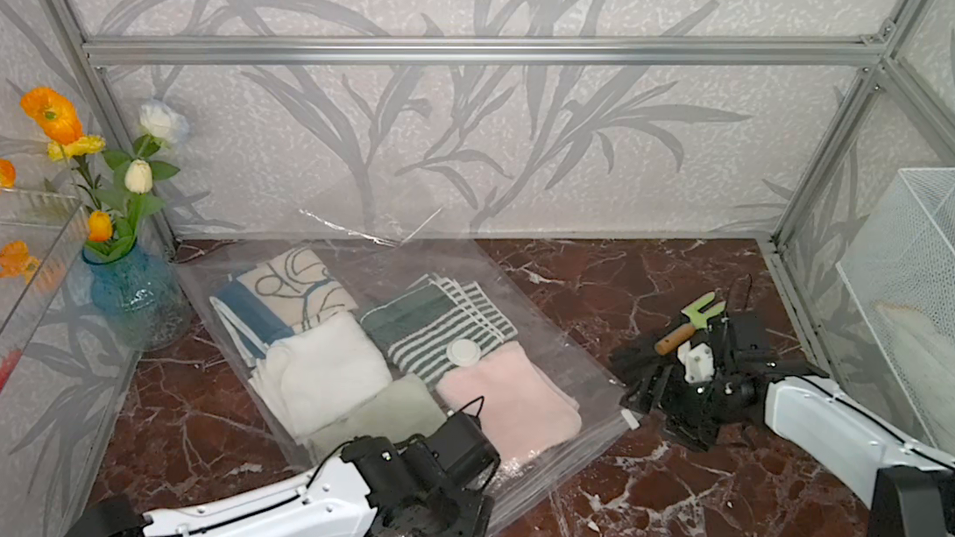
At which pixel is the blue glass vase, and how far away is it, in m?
(137, 300), 0.991 m
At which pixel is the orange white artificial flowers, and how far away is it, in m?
(130, 176), 0.902 m
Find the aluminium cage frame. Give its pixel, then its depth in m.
(871, 46), 0.952 m
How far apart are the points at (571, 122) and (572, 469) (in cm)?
56.7
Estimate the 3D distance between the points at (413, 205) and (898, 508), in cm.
90.8
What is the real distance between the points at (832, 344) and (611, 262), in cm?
40.5
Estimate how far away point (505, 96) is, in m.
1.052
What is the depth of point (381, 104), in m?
1.060
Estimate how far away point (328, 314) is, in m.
1.069
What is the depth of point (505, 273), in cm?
116.8
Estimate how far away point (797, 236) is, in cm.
123.4
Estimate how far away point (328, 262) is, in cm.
117.5
